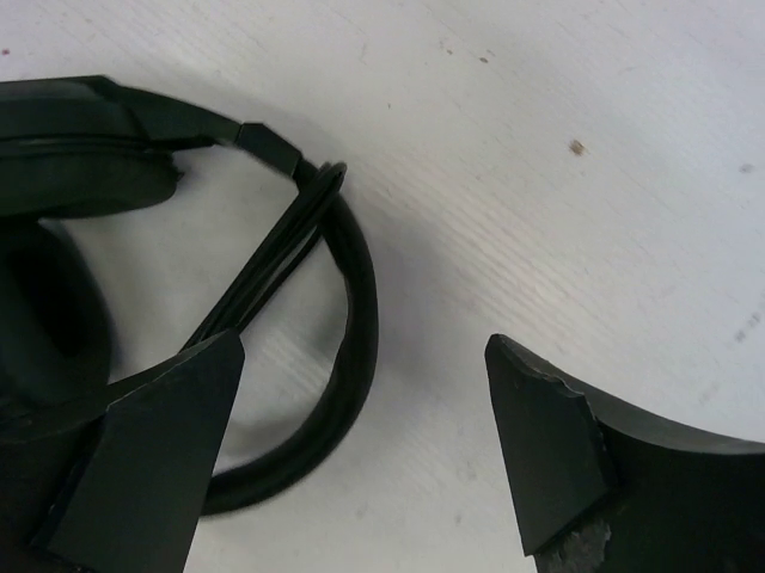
Prompt: Left or right: where is the headphones relative to the jaws?
Response: left

Prompt: How far ahead of the fingertips, along the approach axis, is the earcup at (54,325)? (in inches) Digits only.
Response: 1.1

Prompt: Could you tell me how far to the left or right the earcup at (54,325) is from the fingers? (in inches) Digits only. Count right as positive.
Response: -5.1

Prompt: How far does the TCP still need to travel forward to reach the level of the headphones? (in inches) Digits only.
Response: 2.3

